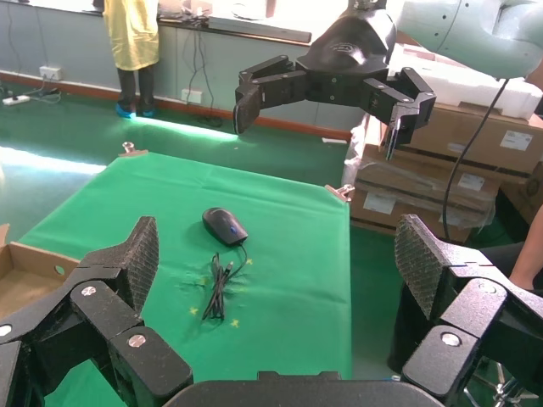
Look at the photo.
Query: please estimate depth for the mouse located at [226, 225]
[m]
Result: ~0.721 m
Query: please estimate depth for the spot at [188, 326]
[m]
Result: ~0.532 m
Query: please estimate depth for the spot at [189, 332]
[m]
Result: ~0.522 m
